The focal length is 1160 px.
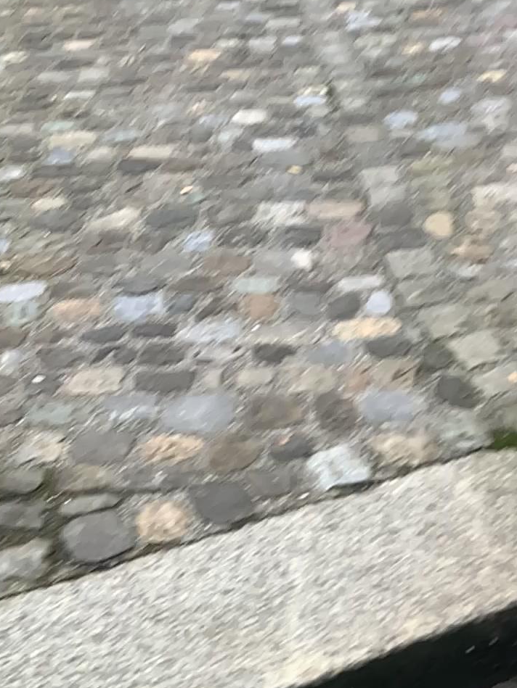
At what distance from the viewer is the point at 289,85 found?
3082 mm

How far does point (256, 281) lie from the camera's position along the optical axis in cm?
226

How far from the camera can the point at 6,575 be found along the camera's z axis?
1595 mm

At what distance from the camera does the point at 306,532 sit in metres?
1.64

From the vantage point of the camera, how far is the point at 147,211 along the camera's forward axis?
253cm

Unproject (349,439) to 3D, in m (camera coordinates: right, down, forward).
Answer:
(0.14, 0.15, 1.82)

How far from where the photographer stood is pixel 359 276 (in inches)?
88.2

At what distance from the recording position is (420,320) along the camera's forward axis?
6.87ft

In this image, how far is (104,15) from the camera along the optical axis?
12.3ft

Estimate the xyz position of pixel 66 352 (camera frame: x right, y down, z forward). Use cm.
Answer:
(-34, 1, 210)

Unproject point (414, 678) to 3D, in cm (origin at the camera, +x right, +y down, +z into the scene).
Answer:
(19, 41, 146)

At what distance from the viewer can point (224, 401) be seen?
1937 millimetres

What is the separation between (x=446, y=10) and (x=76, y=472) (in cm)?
227
